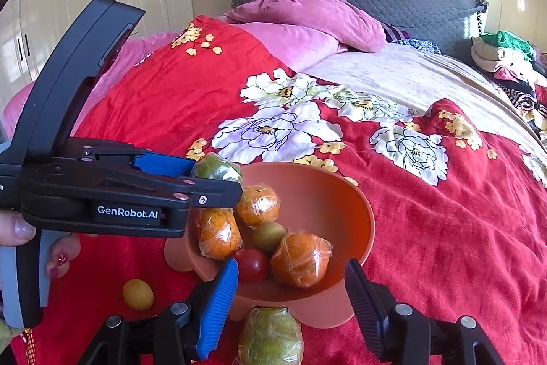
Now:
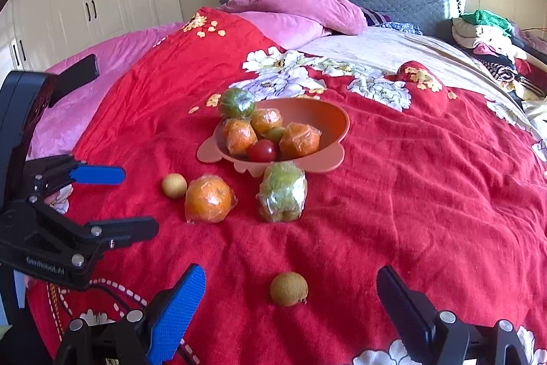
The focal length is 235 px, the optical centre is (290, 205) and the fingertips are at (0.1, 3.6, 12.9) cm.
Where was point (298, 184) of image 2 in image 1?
[290, 357]
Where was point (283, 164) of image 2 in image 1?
[272, 318]
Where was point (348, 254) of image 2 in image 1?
out of view
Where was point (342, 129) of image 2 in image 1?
[363, 245]
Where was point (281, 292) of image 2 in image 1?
out of view
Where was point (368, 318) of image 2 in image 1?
out of view
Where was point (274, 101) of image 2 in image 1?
[271, 168]
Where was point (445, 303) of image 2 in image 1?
out of view
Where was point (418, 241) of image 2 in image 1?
out of view
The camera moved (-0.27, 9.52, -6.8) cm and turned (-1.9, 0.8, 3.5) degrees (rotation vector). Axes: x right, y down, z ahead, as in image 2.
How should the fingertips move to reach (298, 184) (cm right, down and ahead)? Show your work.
Match in image 1: (290, 357)
Lens distortion: too large to triangulate
Depth by eye: about 18.1 cm
Right of the camera = (x - centre x) * depth / focal length = (298 - 290) * 18.1 / 235 = 0.6 cm
Down from the camera = (y - centre y) * depth / focal length = (184 - 205) * 18.1 / 235 = -1.6 cm
From the fingertips = (right, down, depth) - fingertips = (0.6, -1.6, 18.1) - (0.1, 3.6, 12.9) = (0.5, -5.2, 5.2) cm
Would the fingertips close on that exact spot? no
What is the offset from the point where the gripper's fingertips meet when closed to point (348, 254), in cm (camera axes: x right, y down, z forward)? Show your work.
Match in image 1: out of view, so can't triangulate
Depth by eye: about 15.3 cm
Right of the camera: about 3.9 cm
Down from the camera: about 3.3 cm
From the fingertips = (right, down, depth) - fingertips = (3.9, 3.3, 15.3) - (0.1, 3.6, 12.9) = (3.8, -0.3, 2.4) cm
Would the fingertips close on that exact spot? no
